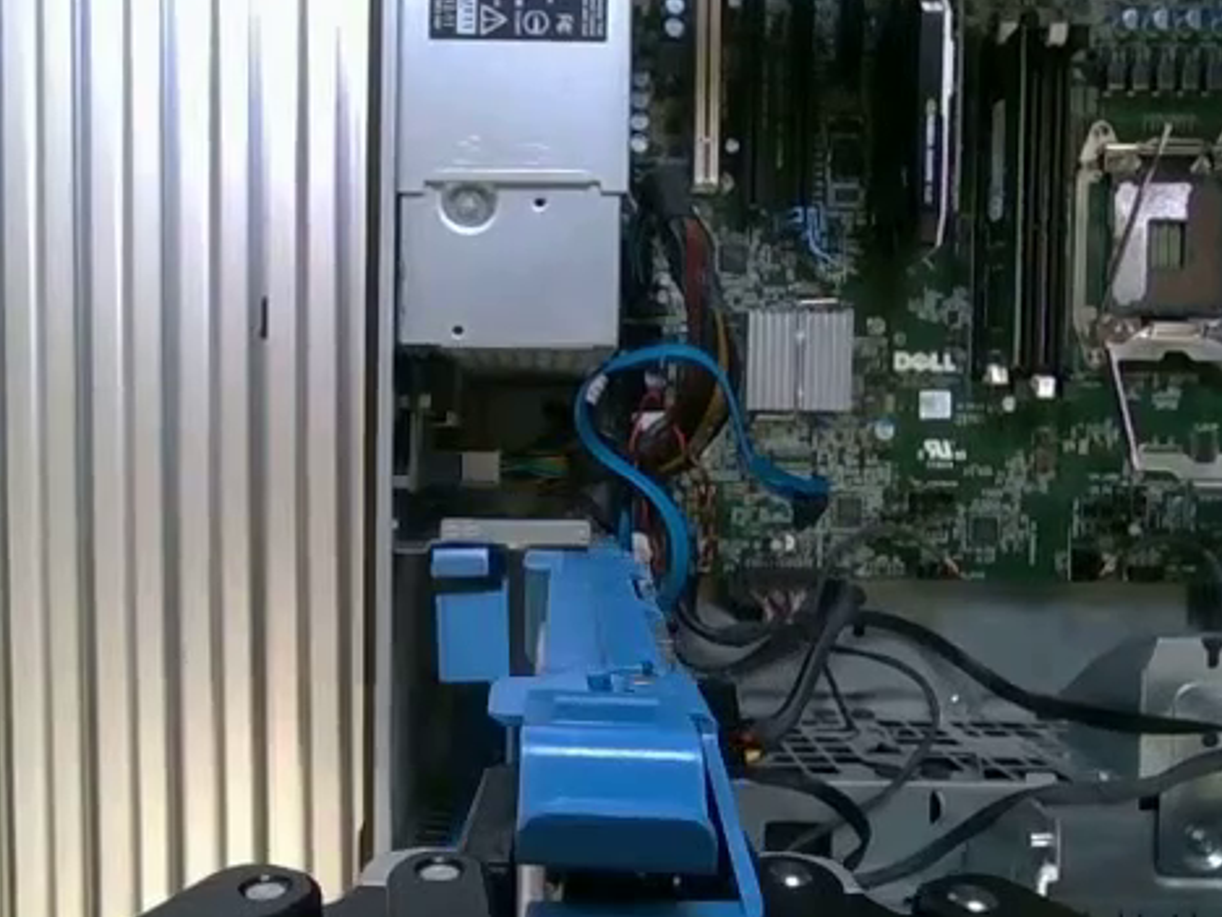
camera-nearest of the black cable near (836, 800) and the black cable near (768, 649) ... The black cable near (836, 800).
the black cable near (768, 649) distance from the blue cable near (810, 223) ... 7 inches.
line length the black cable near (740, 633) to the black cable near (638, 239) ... 7 inches.
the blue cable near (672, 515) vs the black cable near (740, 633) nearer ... The blue cable.
